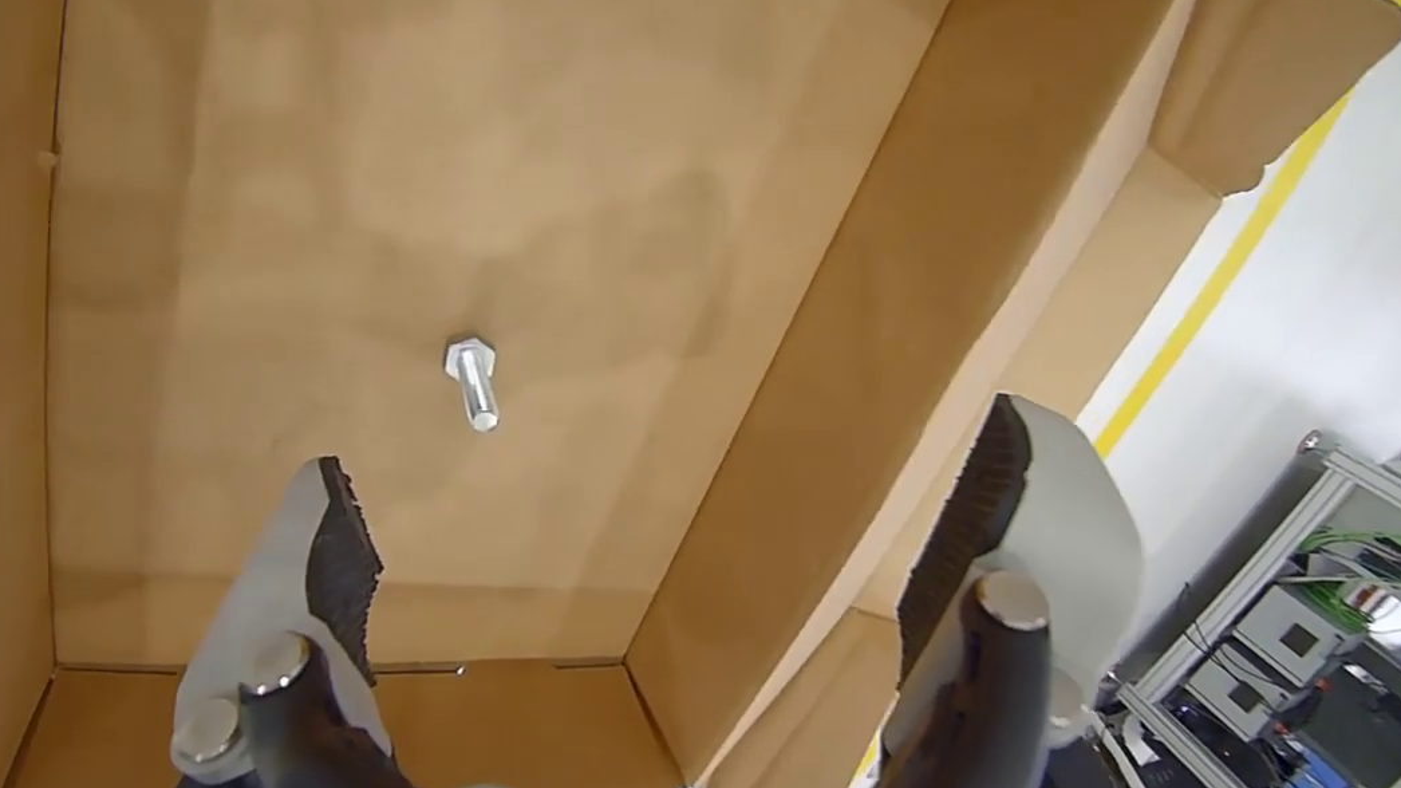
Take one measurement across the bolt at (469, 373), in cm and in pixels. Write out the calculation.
Actual size ~ 2.7 cm
Endpoints: (468, 337), (473, 429)
Size in the image = sqrt((473 - 468)**2 + (429 - 337)**2) = 92 px
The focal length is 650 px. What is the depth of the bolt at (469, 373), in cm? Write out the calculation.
Distance = focal length * actual size / size in the image = 650 * 2.7 / 92 = 19.1 cm
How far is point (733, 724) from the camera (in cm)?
23.6
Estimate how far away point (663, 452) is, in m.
0.236
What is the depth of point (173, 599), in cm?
19.4
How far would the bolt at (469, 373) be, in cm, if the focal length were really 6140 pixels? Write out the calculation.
Distance = focal length * actual size / size in the image = 6140 * 2.7 / 92 = 180.2 cm
